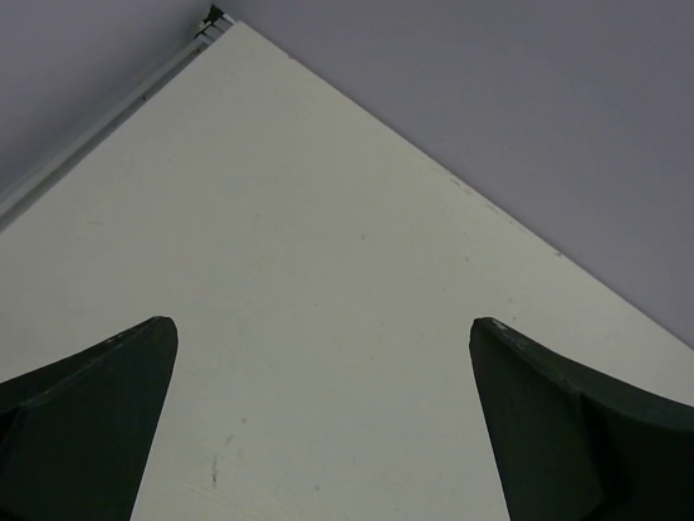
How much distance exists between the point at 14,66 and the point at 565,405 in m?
0.47

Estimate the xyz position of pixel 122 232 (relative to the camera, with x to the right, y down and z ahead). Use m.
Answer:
(-0.220, -0.028, 0.477)

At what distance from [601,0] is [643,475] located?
2.227 feet

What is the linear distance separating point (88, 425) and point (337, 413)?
41.7 cm

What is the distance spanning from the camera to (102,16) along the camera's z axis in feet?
1.58

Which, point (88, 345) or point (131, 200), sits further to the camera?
point (131, 200)

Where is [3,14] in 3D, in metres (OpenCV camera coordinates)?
(-0.251, -0.179, 0.356)

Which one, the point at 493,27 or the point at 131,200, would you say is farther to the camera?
the point at 493,27

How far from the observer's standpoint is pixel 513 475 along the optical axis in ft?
0.37

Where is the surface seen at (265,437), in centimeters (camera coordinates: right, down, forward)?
(-7.5, 16.2, 44.6)

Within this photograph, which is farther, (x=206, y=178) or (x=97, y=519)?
(x=206, y=178)

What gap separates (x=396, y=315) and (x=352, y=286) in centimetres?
6.6

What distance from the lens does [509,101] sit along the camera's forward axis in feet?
2.33

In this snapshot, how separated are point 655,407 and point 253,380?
0.42 metres

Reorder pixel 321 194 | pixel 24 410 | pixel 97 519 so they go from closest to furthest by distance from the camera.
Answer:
1. pixel 24 410
2. pixel 97 519
3. pixel 321 194

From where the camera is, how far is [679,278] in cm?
83.3

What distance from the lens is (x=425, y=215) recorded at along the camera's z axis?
727mm

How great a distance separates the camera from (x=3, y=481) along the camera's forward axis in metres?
0.07

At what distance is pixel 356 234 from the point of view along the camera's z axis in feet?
2.08

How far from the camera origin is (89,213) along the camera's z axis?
469mm

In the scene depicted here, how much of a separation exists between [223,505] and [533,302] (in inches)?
21.34

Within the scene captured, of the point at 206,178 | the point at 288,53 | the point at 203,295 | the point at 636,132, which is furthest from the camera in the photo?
the point at 288,53

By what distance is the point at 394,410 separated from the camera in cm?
52.9
